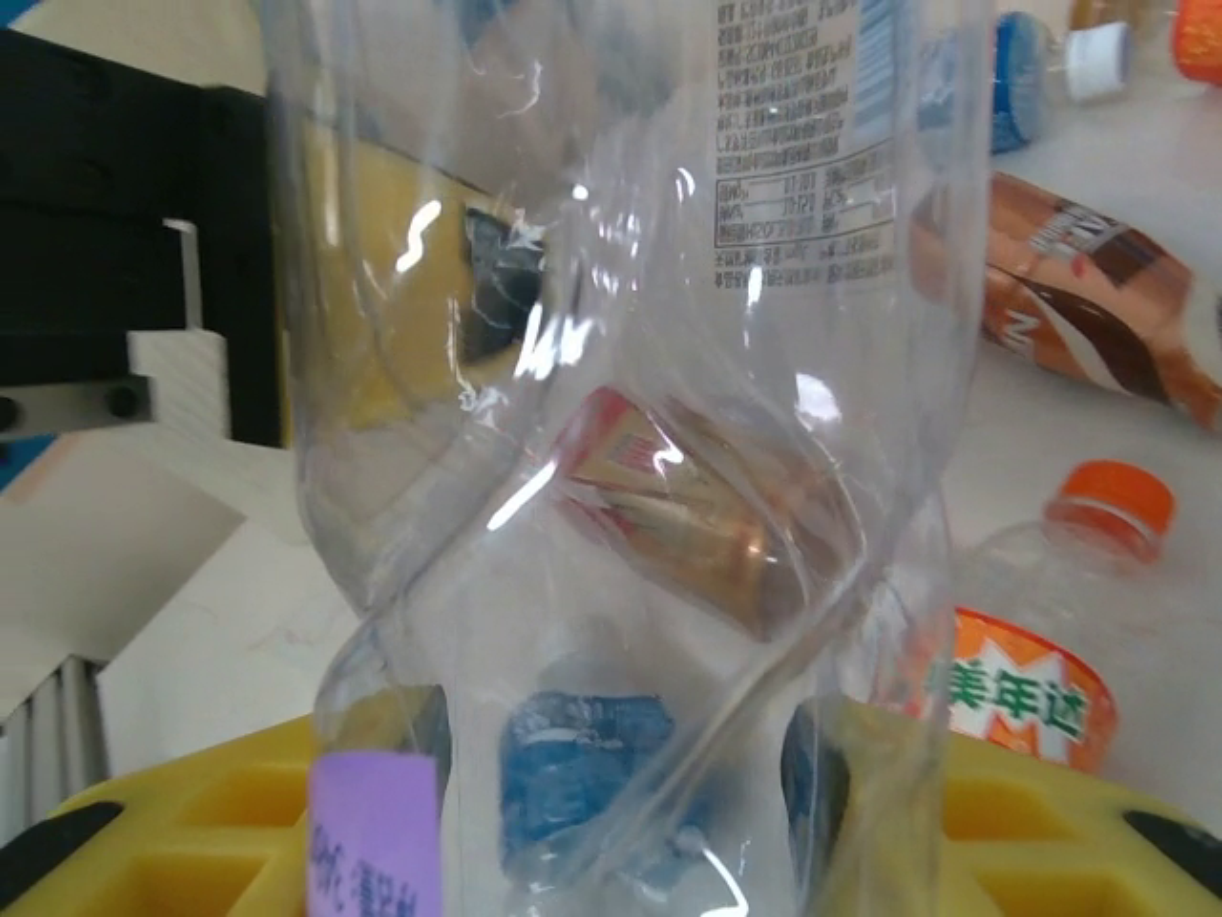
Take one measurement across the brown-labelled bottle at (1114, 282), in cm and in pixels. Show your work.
Real size ≈ 5.4 cm
Edge pixels: (1077, 377), (1136, 230)
Size in the image = √((1136 − 1077)² + (377 − 230)²) = 158 px
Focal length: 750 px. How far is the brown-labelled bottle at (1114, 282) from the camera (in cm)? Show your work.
Distance from the camera = focal length × real size ÷ size in the image = 750 × 5.4 ÷ 158 = 25.6 cm
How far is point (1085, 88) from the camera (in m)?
0.356
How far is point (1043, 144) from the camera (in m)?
0.389
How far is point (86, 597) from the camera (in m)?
0.611
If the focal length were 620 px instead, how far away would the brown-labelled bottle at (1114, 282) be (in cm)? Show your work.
Distance from the camera = focal length × real size ÷ size in the image = 620 × 5.4 ÷ 158 = 21.2 cm
